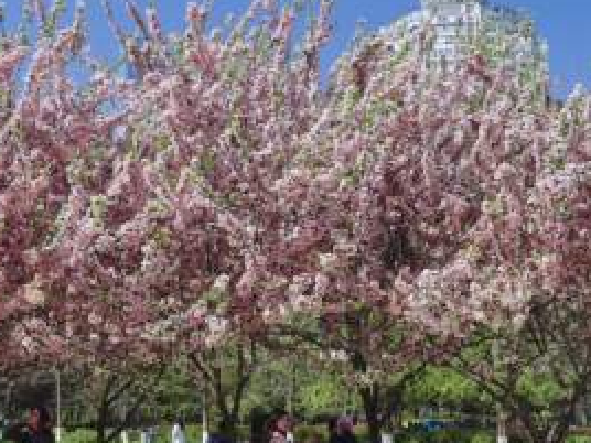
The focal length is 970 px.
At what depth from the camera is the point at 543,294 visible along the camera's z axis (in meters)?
11.5

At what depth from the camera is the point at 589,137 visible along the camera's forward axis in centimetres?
1232

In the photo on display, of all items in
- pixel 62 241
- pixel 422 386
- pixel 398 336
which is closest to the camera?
pixel 62 241

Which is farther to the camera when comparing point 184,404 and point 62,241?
point 184,404

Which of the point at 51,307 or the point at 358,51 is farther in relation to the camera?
the point at 358,51

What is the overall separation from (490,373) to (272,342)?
2.81 metres

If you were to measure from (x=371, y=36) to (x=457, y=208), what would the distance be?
3.01 meters

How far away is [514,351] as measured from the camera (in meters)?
12.7

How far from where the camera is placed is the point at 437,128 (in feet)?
42.5

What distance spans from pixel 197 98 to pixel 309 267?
2.56 metres

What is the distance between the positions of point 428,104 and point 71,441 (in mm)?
36896

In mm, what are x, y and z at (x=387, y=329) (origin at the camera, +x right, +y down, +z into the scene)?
(1151, 1358, 12123)

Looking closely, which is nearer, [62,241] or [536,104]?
[62,241]

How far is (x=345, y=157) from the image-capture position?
37.0 feet

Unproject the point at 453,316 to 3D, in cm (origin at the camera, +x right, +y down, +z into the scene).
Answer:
(173, 104, 1057)

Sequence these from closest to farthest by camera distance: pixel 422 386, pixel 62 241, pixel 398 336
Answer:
pixel 62 241 → pixel 398 336 → pixel 422 386

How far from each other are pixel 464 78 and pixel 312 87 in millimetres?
2102

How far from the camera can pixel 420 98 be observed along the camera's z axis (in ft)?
41.6

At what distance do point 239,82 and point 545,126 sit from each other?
3951 mm

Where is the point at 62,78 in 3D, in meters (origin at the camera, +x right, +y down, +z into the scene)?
(-2.82, -1.74, 11.75)

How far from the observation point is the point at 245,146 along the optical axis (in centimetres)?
1159

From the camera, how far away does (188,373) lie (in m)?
14.2

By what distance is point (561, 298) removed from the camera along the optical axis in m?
12.3
